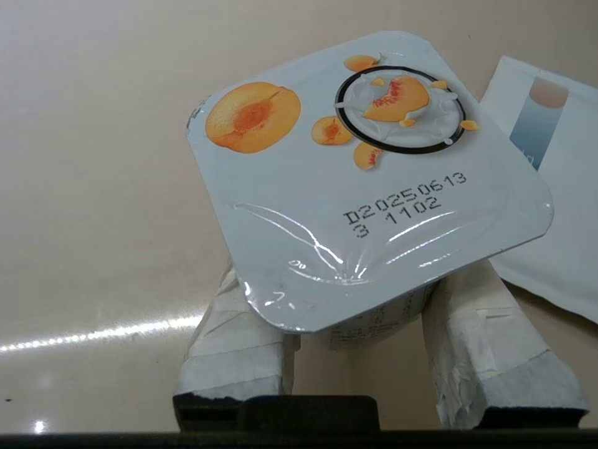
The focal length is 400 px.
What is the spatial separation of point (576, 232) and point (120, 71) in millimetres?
234

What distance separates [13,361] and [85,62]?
0.156 metres

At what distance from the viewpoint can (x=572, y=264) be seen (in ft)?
0.513

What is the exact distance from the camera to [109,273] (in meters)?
0.169

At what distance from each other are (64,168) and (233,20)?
0.409ft

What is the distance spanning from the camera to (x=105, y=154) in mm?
196

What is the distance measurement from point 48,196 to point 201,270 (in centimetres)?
8.1

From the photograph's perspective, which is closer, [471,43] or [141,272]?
[141,272]

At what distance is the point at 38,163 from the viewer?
19.5 cm

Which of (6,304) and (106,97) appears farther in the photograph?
(106,97)

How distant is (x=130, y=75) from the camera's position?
220 mm

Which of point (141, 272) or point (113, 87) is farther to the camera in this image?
point (113, 87)

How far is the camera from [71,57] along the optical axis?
227 mm

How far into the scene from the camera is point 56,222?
0.180 meters

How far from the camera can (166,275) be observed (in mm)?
167

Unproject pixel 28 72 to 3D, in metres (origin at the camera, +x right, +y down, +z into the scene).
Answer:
(-0.143, -0.081, 0.222)

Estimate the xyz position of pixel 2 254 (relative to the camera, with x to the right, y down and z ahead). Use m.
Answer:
(-0.123, 0.012, 0.174)
